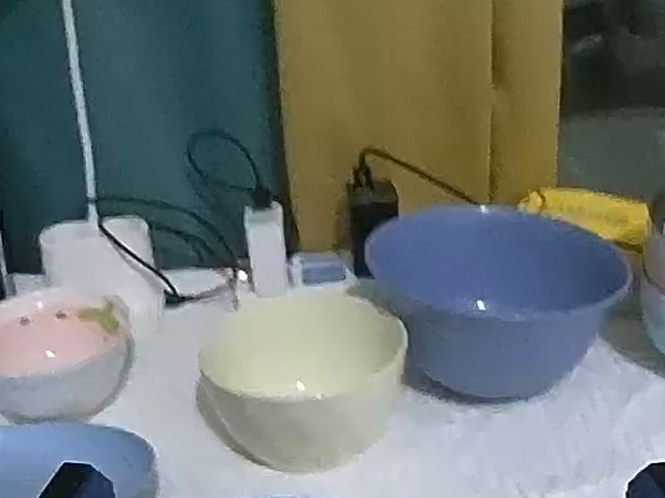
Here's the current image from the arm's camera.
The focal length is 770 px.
<question>Along the camera's axes, how far is it from the cream-coloured round bowl at (320, 404) to the deep periwinkle-blue bowl at (472, 275) in each of left/right, up/down and forward/back? No need to be exact.</question>
<answer>Right 98 mm, then up 62 mm, then forward 161 mm</answer>
<question>Is the width of the cream-coloured round bowl at (320, 404) shorter than 60 mm? (Y/N)</question>
<answer>N</answer>
